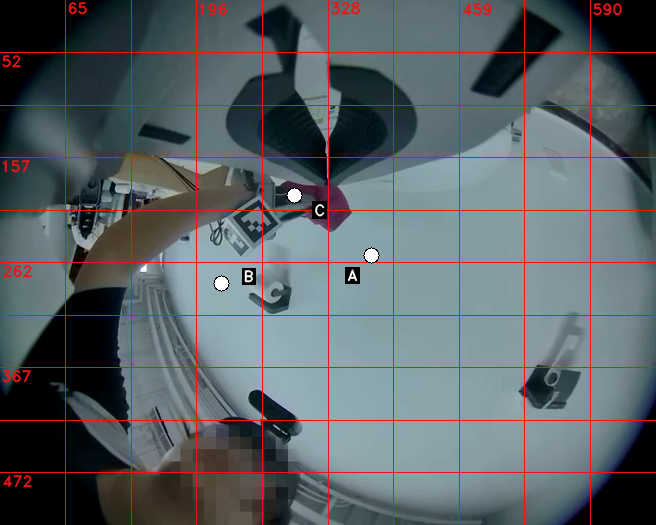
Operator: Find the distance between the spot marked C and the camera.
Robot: 29.1 cm
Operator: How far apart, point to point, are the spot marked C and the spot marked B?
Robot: 99.0 cm
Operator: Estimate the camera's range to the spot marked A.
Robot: 47.6 cm
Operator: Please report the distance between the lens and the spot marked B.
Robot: 94.7 cm
